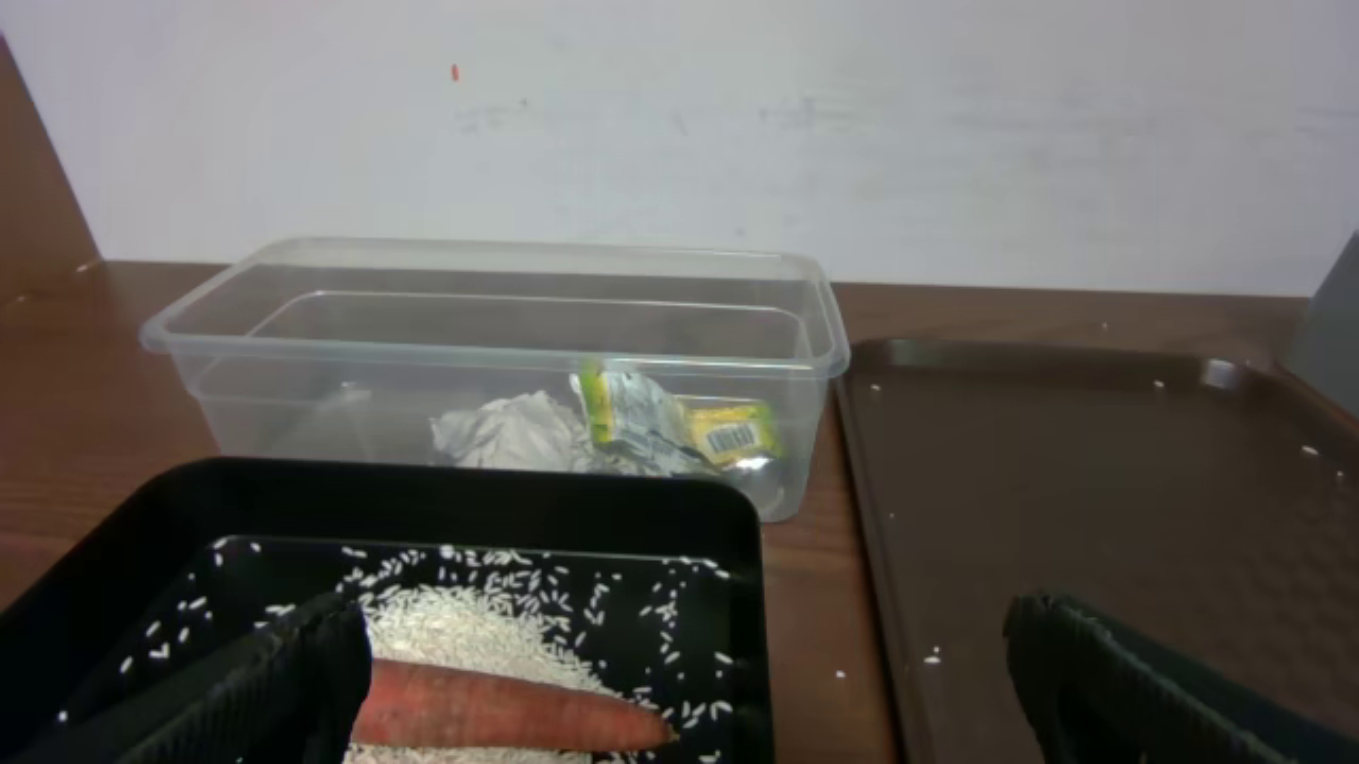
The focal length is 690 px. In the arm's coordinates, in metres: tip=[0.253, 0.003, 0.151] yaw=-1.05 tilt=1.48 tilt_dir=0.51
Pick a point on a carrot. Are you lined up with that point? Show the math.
Carrot: pixel (512, 707)
Spot straight below the gripper: below the image
Offset right in the image ~ -0.051 m
Offset up in the image ~ 0.079 m
Image right, in the arm's axes = (cos(yaw), sin(yaw)) = (cos(-1.05), sin(-1.05)) = (0.498, -0.867)
Image up, in the arm's axes = (-sin(yaw), cos(yaw)) = (0.867, 0.498)
Move = offset right * image right + offset up * image up = -0.051 * (0.498, -0.867) + 0.079 * (0.867, 0.498) = (0.043, 0.084) m
Target = tip + move = (0.253, 0.003) + (0.043, 0.084) = (0.296, 0.087) m
Distance to move = sqrt(0.043**2 + 0.084**2) = 0.094 m
Lined up (within 0.02 m)? 0.094 >= 0.02, so no
